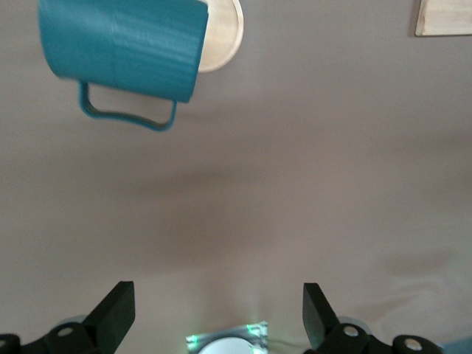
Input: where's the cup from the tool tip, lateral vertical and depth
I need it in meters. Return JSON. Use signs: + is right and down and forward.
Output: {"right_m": -0.096, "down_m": -0.177, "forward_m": 0.112}
